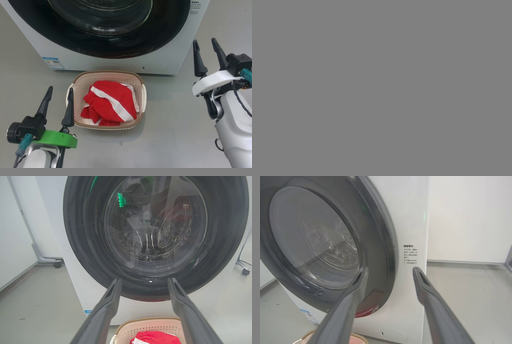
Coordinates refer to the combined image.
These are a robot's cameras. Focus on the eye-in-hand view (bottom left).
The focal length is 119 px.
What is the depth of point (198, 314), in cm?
6.4
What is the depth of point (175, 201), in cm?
30.8
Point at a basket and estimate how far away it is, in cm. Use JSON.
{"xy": [147, 323], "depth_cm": 41.5}
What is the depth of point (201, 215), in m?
0.307
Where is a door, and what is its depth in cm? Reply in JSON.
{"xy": [84, 236], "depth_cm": 29.5}
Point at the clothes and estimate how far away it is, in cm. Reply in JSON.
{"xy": [157, 339], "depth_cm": 37.8}
